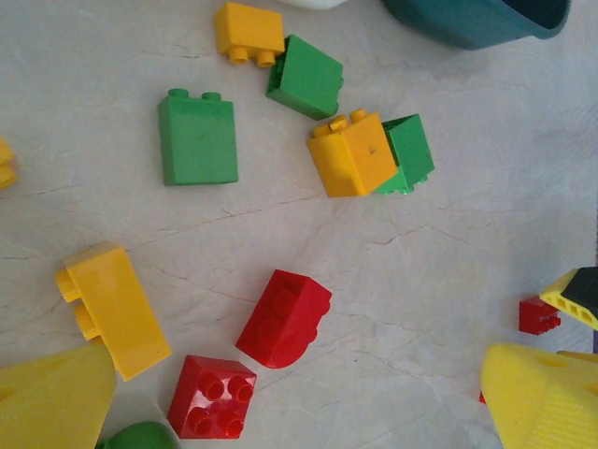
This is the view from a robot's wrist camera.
Looking at this photo, is the surface at x=536, y=196 or the square red lego at x=212, y=396 farther from where the picture was taken?
the surface at x=536, y=196

Looking at this photo, is the rounded red lego at x=283, y=318 or the surface at x=517, y=56 farther from where the picture was taken?
the surface at x=517, y=56

Looking at this photo, is the surface at x=74, y=369 or the surface at x=127, y=428 farther from where the picture was taken?
the surface at x=127, y=428

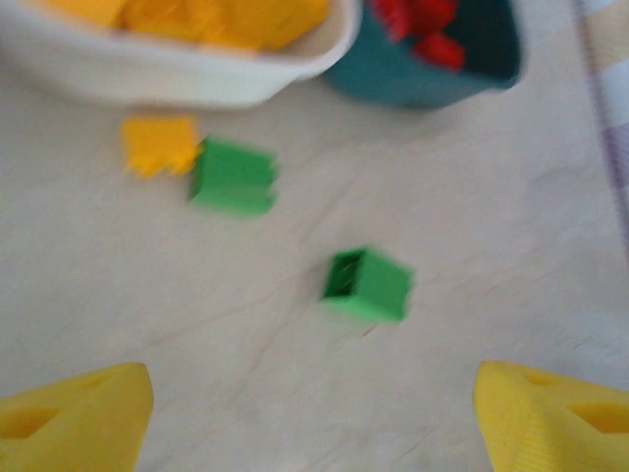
Looking at this photo, is the red-filled teal tub at x=413, y=74 or the yellow lego at x=159, y=145 farther from where the picture was taken?
the red-filled teal tub

Looking at this photo, is the surface at x=327, y=59 or the surface at x=346, y=66 farther from where the picture was taken?
the surface at x=346, y=66

Looking at this photo, is the surface at x=297, y=220 or the green lego at x=233, y=175 farther from where the picture was taken?
the surface at x=297, y=220

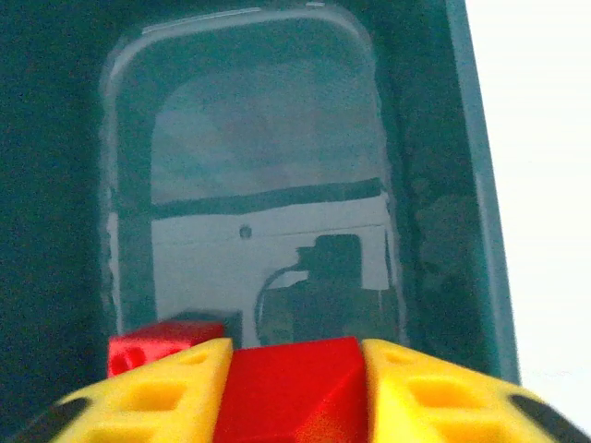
Looking at this photo, is the surface at x=178, y=370 or the surface at x=319, y=281 farther from where the picture was taken?
the surface at x=319, y=281

Looking at this photo, is the surface at x=246, y=53 or the red brick at x=291, y=388 farther from where the picture was taken?
the surface at x=246, y=53

